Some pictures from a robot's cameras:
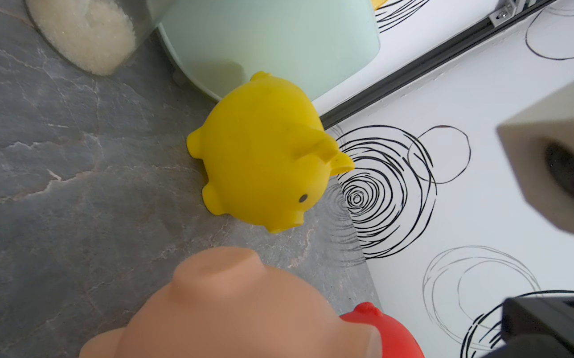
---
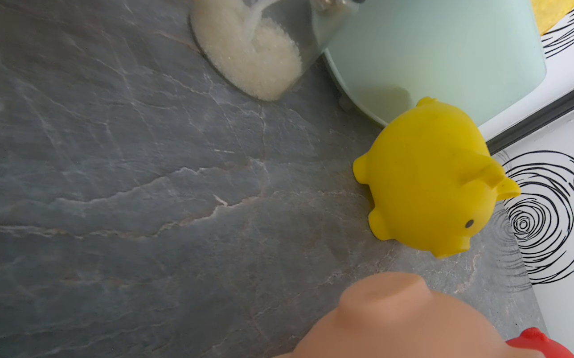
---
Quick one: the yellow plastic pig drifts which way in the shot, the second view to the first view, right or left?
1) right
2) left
2)
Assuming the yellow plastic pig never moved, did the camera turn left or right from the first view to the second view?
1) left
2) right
1)
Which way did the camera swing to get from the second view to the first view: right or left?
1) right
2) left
1)
